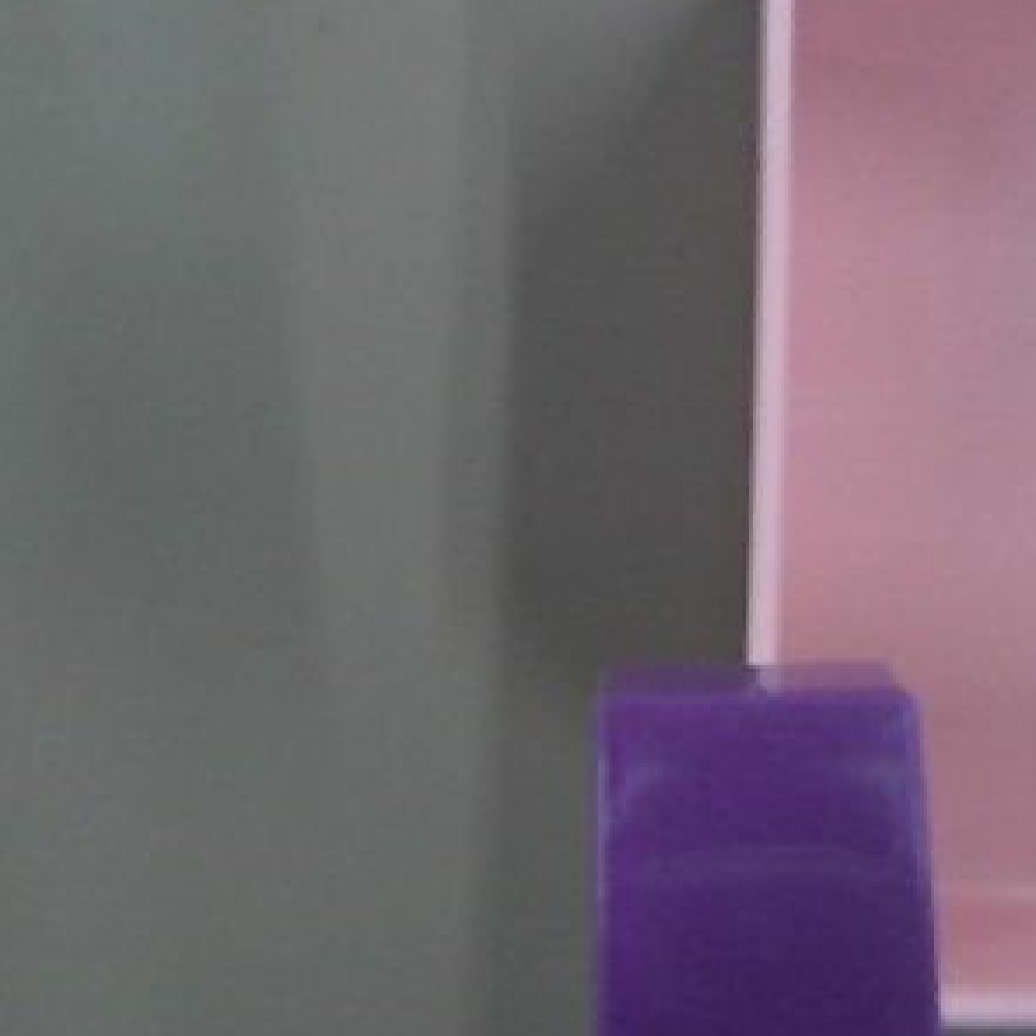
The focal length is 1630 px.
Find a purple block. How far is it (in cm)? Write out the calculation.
Pixel: (768, 897)
Edge pixels: (600, 983), (932, 983)
Span in the image = 932 - 600 = 332 px
Real span ≈ 2.6 cm
Depth = focal length × real span / span in the image = 1630 × 2.6 / 332 = 12.8 cm
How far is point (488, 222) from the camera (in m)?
0.358
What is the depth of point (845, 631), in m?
0.343
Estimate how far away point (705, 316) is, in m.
0.356
